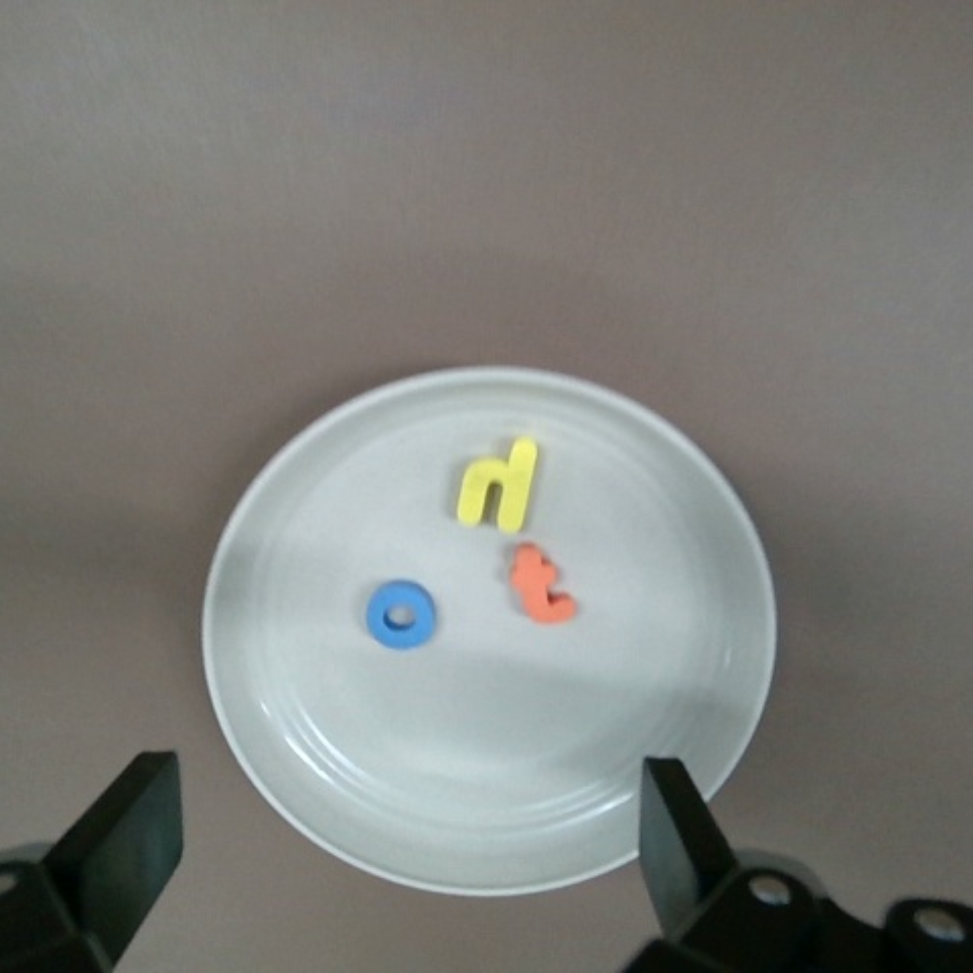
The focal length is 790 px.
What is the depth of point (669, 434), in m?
0.256
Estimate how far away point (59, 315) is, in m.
0.273
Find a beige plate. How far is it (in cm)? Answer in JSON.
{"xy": [485, 761], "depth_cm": 30.7}
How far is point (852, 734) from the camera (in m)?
0.307
